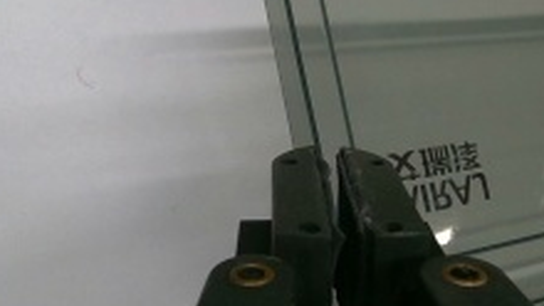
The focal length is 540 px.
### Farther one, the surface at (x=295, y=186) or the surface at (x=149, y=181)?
the surface at (x=149, y=181)

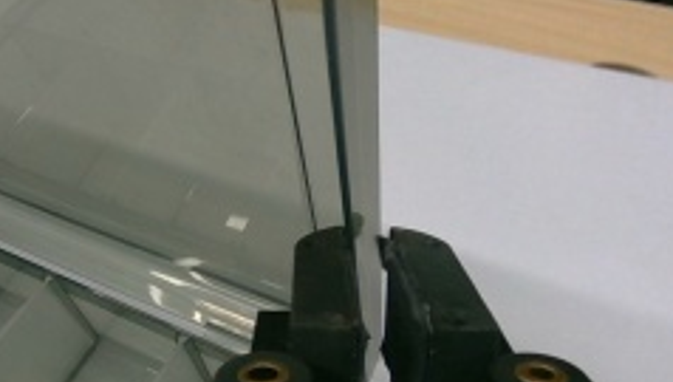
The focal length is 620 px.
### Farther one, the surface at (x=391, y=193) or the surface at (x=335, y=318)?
the surface at (x=391, y=193)

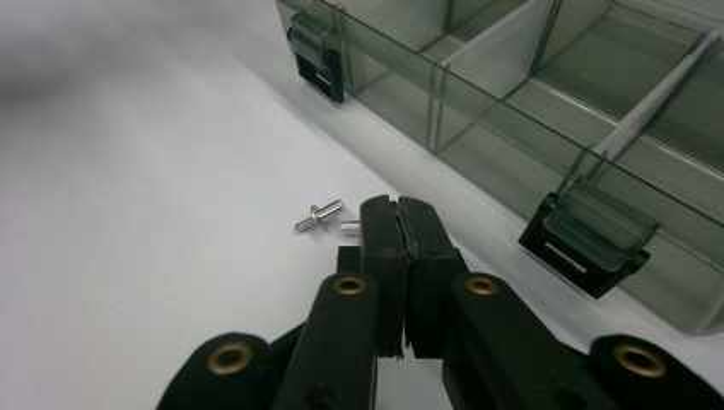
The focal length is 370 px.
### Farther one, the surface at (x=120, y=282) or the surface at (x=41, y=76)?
the surface at (x=41, y=76)

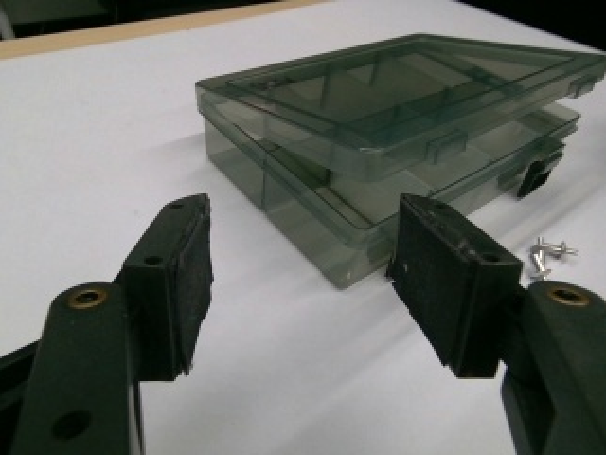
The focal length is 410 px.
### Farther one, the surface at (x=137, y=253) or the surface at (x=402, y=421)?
the surface at (x=402, y=421)

